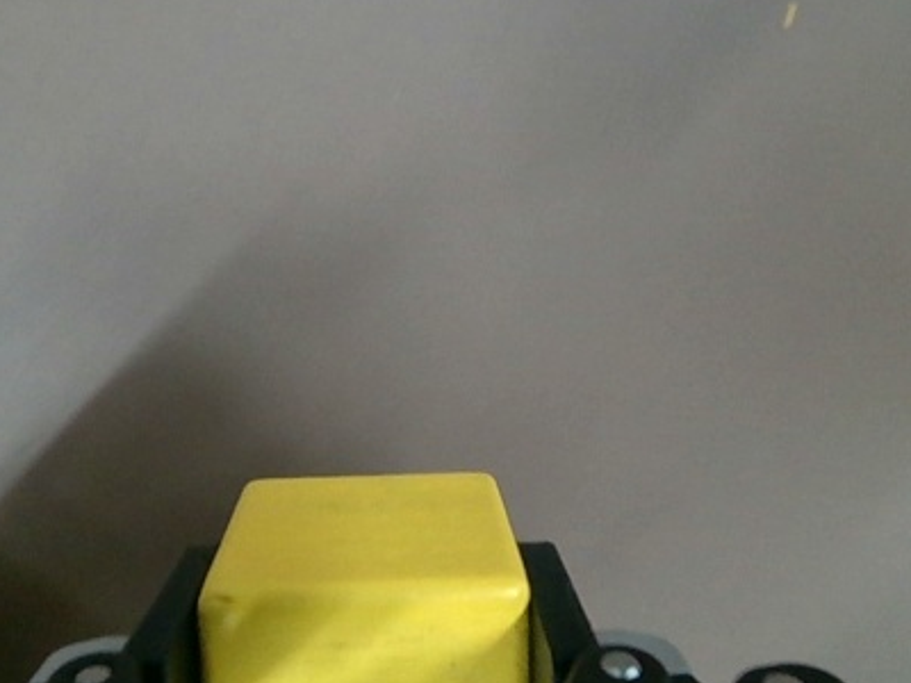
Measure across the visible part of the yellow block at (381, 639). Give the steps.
Physical size ≈ 4.8 cm
Opposite edges: (201, 639), (527, 639)
Size in pixels = 527 − 201 = 326 px
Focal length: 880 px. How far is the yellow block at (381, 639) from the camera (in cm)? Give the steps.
Depth = focal length × physical size / size in pixels = 880 × 4.8 / 326 = 13.0 cm
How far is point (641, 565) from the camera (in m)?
0.433
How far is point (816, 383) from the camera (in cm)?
42.1
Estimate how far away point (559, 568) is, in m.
0.146
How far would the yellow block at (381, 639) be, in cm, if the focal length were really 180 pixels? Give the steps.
Depth = focal length × physical size / size in pixels = 180 × 4.8 / 326 = 2.7 cm
